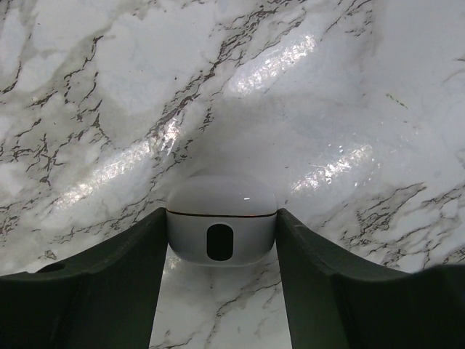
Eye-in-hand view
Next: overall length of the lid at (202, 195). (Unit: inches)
2.0 inches
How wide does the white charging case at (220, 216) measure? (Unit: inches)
2.0 inches
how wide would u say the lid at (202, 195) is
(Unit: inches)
0.7 inches
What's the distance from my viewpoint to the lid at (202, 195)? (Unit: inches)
5.1 inches
